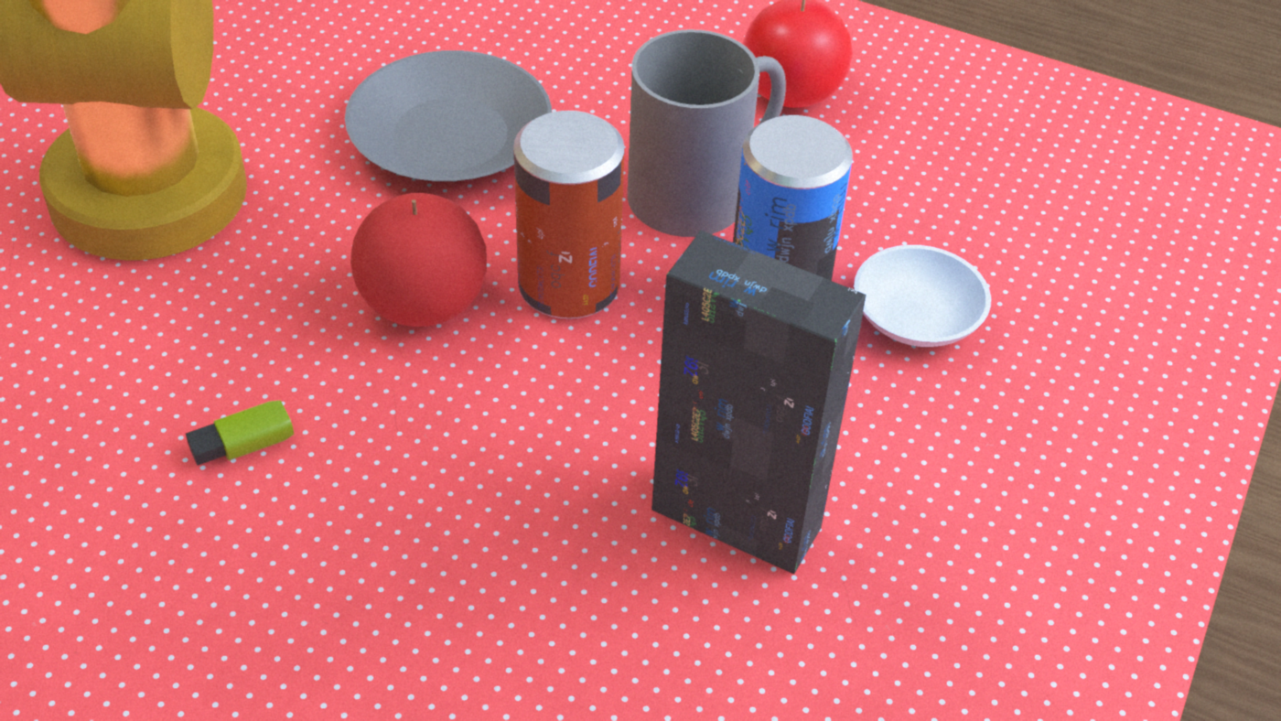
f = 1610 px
The 3D distance between the can at <568, 213> and the plug at <241, 433> comes to 230 mm.
The mug at <693, 139> is more remote from the camera than the box at <751, 397> by 205 mm.
In terms of distance to the camera, between pixel <228, 74> and the plug at <241, 433> the larger belongs to pixel <228, 74>.
In camera coordinates, the can at <568, 213> has a depth of 958 mm.
Measured in 3D, the distance from the mug at <693, 139> to the box at <751, 397> is 261 mm.
By my estimate, pixel <792, 546> is 884 mm from the camera.
